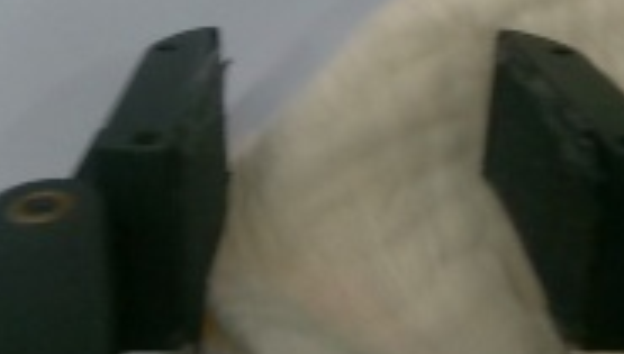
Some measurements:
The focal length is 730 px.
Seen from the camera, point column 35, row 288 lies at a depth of 66 mm.
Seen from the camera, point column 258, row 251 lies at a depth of 106 mm.
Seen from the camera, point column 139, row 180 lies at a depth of 79 mm.
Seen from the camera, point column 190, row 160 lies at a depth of 84 mm.
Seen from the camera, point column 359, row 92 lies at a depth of 108 mm.
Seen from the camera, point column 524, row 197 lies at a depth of 97 mm.
